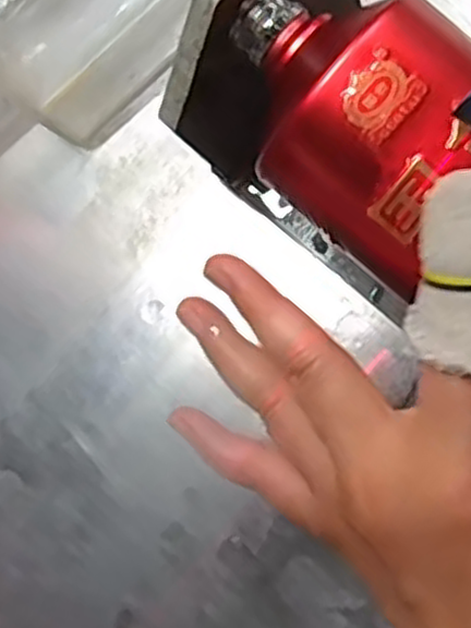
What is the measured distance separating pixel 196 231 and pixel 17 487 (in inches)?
5.74

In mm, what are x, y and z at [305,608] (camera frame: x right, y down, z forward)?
(33, 124, 364)

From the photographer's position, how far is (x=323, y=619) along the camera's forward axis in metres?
0.363

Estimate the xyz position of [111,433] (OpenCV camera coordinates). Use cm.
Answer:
(-5.6, 5.3, 39.5)

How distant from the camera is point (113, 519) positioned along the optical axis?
1.284 feet

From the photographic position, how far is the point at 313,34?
263mm

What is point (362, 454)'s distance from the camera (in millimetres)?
247

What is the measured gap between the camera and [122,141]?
40.5 centimetres

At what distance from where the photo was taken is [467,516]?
0.747 feet

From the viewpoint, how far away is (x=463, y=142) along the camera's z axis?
22.5 cm

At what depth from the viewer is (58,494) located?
0.399 meters

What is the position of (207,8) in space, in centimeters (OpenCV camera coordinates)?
(-0.9, -10.4, 25.8)

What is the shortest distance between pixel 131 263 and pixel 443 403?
0.209 metres

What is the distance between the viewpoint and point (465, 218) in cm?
21.5
